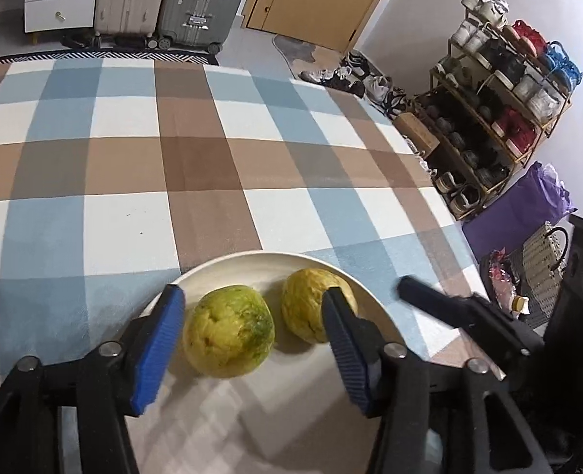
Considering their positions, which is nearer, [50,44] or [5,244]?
[5,244]

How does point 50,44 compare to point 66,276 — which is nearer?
point 66,276

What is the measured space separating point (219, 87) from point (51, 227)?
281mm

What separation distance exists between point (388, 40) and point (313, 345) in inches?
109.75

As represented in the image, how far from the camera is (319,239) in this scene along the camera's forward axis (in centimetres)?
29.2

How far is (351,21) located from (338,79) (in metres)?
1.197

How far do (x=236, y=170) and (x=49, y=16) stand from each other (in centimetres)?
153.0

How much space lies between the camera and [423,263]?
0.348 m

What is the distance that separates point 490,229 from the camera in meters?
1.327

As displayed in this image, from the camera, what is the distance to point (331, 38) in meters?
2.290

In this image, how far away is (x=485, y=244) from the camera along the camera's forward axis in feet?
4.433

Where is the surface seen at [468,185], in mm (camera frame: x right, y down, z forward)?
(1035, -269, 1487)

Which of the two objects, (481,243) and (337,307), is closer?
(337,307)

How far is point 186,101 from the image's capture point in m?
0.312

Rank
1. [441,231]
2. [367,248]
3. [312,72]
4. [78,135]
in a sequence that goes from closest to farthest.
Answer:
[78,135], [367,248], [441,231], [312,72]

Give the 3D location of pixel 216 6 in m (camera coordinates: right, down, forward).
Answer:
(-0.331, -1.123, 1.093)

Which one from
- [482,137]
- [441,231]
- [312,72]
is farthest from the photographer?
[312,72]

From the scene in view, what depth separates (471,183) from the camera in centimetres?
145.1

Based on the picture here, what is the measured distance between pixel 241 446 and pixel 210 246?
157mm

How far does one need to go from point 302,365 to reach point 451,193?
5.489ft

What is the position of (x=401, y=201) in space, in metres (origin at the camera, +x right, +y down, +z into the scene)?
(0.155, -0.047, 0.394)

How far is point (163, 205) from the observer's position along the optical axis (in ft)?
0.766

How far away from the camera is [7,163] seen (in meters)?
0.172
